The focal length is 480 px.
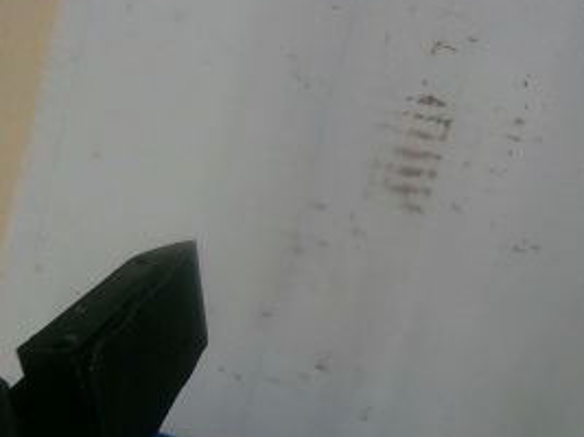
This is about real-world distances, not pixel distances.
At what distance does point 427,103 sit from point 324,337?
15.9 cm

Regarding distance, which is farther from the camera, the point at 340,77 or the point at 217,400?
the point at 217,400

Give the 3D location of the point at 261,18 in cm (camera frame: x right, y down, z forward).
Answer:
(-1.8, -12.7, 30.9)

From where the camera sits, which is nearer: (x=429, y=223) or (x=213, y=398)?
(x=429, y=223)

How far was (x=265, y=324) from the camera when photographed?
0.309 metres

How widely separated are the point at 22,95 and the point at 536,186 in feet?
1.185

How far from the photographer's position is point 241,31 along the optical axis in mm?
313

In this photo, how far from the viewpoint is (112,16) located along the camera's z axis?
1.105 ft

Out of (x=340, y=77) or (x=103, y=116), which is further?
(x=103, y=116)

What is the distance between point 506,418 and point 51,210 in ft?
1.080

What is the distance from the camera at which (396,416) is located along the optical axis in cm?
28.6

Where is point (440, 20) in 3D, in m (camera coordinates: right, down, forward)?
(0.090, -0.120, 0.279)

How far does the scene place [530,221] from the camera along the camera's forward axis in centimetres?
26.4

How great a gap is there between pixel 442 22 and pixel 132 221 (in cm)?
23.7

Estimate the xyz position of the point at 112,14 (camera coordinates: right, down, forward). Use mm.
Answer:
(-118, -136, 337)

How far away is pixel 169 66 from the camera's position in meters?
0.326

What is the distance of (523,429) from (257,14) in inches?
12.08

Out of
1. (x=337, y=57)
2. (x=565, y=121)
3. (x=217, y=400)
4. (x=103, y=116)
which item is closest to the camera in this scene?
(x=565, y=121)

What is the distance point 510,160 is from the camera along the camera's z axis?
267mm

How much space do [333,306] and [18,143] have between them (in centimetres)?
26.0

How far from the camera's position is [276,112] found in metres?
0.306

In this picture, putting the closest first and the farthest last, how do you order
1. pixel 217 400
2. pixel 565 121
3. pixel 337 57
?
pixel 565 121 < pixel 337 57 < pixel 217 400

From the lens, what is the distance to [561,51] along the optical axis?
260mm
